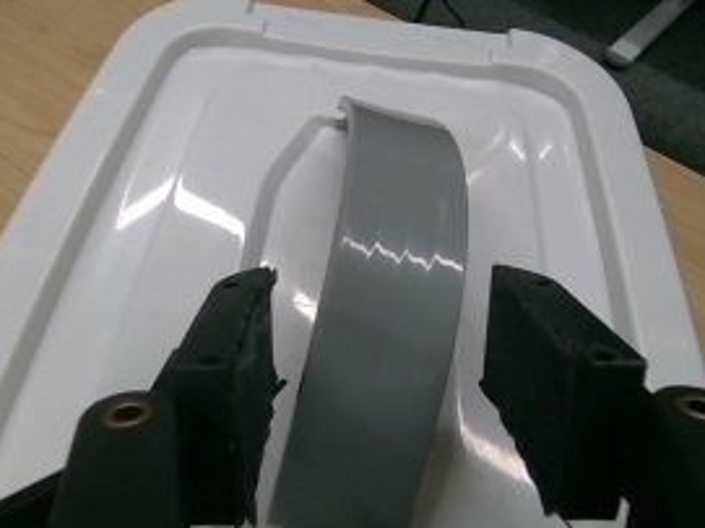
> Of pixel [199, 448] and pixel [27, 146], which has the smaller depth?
Pixel [199, 448].
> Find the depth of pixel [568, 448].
7.4 cm.
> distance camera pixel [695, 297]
31.1 cm.
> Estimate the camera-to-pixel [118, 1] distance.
41.0 cm.
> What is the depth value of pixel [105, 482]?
5.4 cm.
